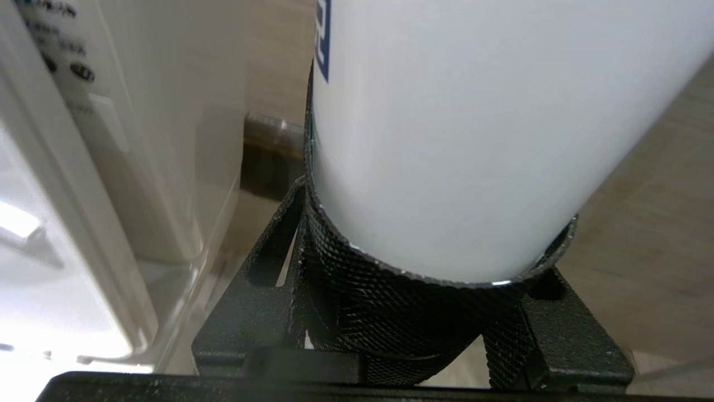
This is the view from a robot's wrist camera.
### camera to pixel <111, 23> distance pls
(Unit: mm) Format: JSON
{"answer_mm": 148}

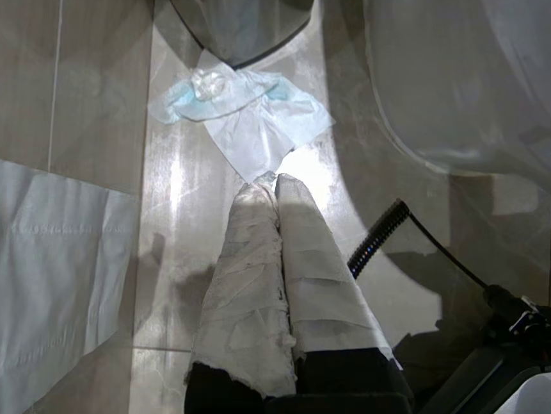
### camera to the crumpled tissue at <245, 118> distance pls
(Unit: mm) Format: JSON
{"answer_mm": 637}

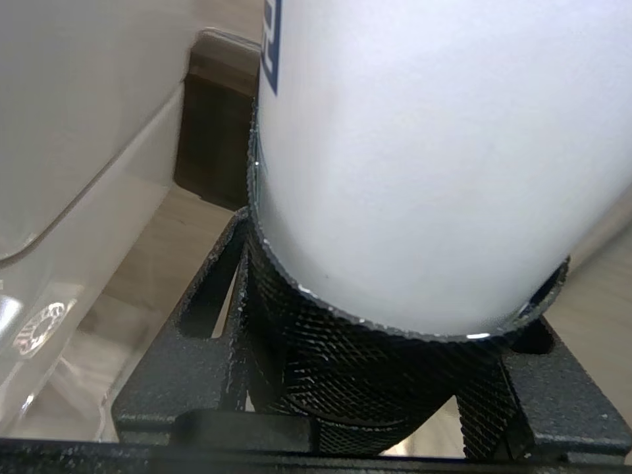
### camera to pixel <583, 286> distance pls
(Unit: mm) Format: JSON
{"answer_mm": 349}

